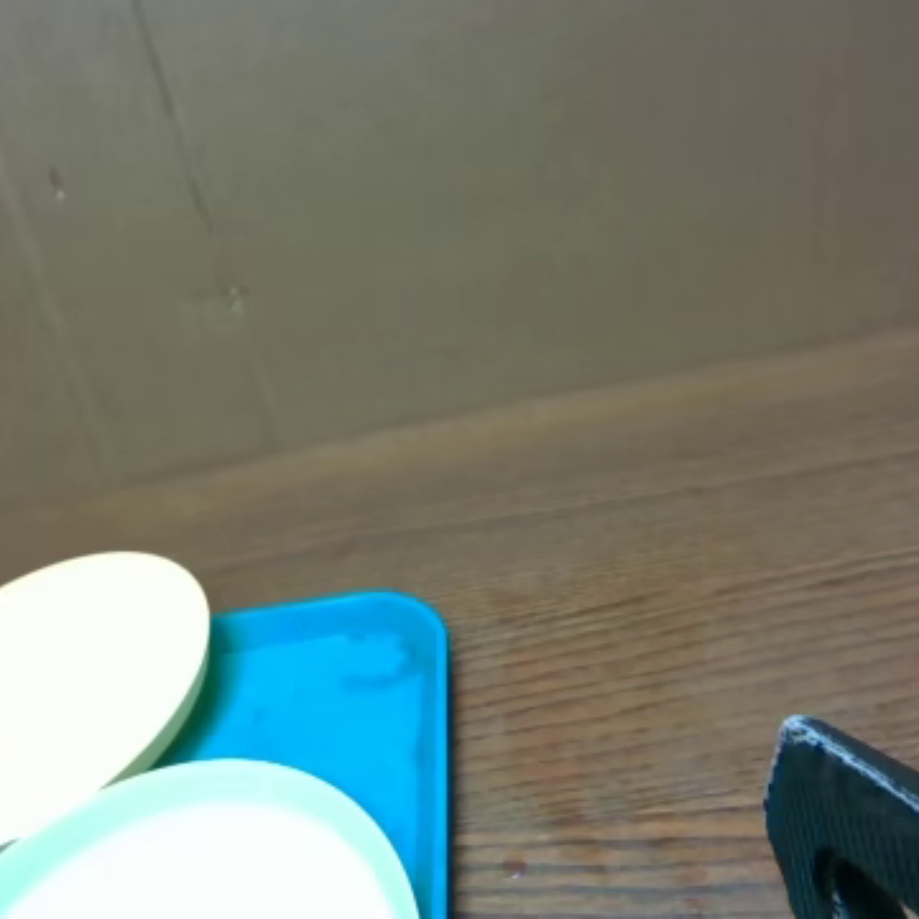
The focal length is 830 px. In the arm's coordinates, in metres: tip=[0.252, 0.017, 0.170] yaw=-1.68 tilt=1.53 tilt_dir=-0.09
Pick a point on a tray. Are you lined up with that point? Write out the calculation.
Tray: at (351, 670)
Spot straight below the gripper: below the image
Gap right in the image ≈ -0.059 m
Gap up in the image ≈ 0.234 m
Image right, in the arm's axes = (cos(yaw), sin(yaw)) = (cos(-1.68), sin(-1.68)) = (-0.109, -0.994)
Image up, in the arm's axes = (-sin(yaw), cos(yaw)) = (0.994, -0.109)
Move = gap right · image right + gap up · image up = -0.059 · (-0.109, -0.994) + 0.234 · (0.994, -0.109) = (0.239, 0.033) m
New position = tip + move = (0.252, 0.017) + (0.239, 0.033) = (0.491, 0.050) m
Distance to move = √(0.239² + 0.033²) = 0.241 m
Lined up (within 0.02 m)? 0.241 ≥ 0.02, so no
